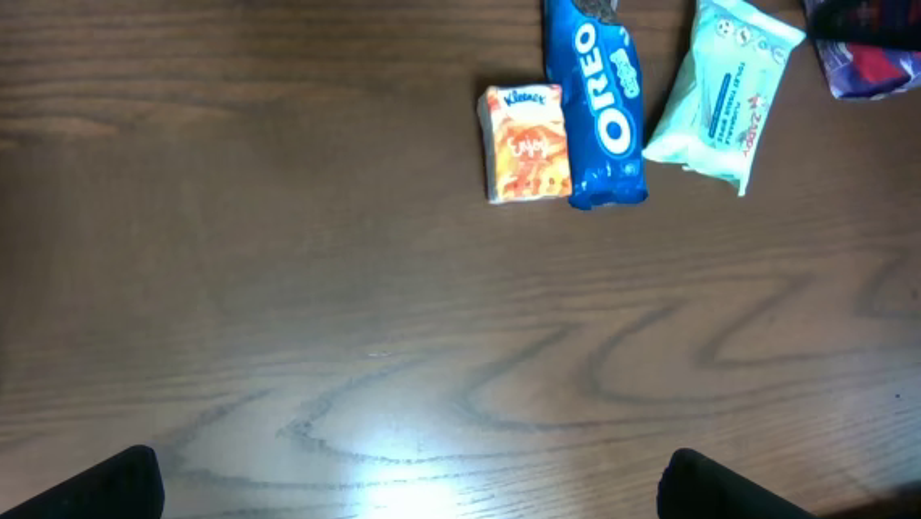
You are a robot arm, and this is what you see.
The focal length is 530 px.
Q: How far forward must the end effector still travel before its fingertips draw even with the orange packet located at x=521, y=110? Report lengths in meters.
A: Around 0.285 m.
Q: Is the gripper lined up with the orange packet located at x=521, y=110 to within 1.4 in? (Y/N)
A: N.
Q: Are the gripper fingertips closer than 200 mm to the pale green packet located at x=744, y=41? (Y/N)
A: N.
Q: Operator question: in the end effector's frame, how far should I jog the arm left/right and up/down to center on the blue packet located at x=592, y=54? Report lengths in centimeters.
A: Right by 12.0 cm, up by 6.2 cm.
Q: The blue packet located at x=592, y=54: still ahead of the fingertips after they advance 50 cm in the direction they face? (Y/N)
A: N.
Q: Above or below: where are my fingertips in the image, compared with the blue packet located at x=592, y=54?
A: Below.
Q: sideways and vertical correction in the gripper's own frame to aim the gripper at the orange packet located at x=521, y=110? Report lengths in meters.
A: Right by 0.074 m, up by 0.029 m.
